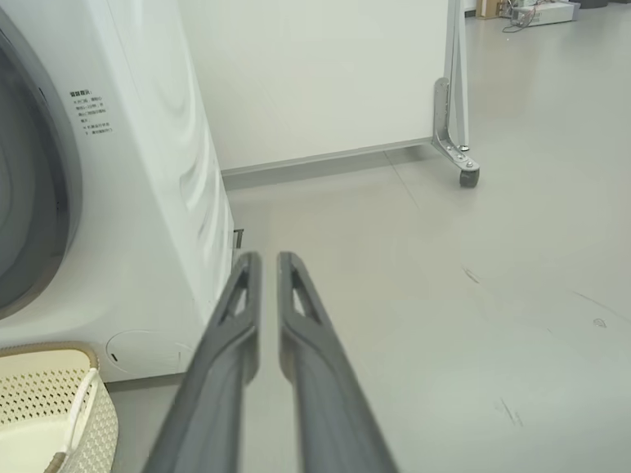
Depth ordering question: the spot at pixel column 24, row 464 in front of the spot at pixel column 372, row 67 relative to the camera? Format: JSON
Answer: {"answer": true}
Guess how far the spot at pixel column 522, row 149 is from the lens. [meters] Roughly is fine. Format: JSON
Answer: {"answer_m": 1.13}
What depth does the camera see the spot at pixel column 420, row 341 at? [meters] Roughly is fine. Format: JSON
Answer: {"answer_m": 0.64}
Seen from the camera, which is farther off, the spot at pixel column 431, row 197 or the spot at pixel column 101, row 322? Format: JSON
Answer: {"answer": "spot at pixel column 431, row 197"}
How much distance separates the camera from the spot at pixel column 160, row 238? [meters] Roughly is fine. Format: JSON
Answer: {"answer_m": 0.45}
Now find how far the spot at pixel column 24, row 464 is from the spot at pixel column 431, row 197. [meters] Roughly is fine. Format: JSON
Answer: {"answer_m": 0.93}
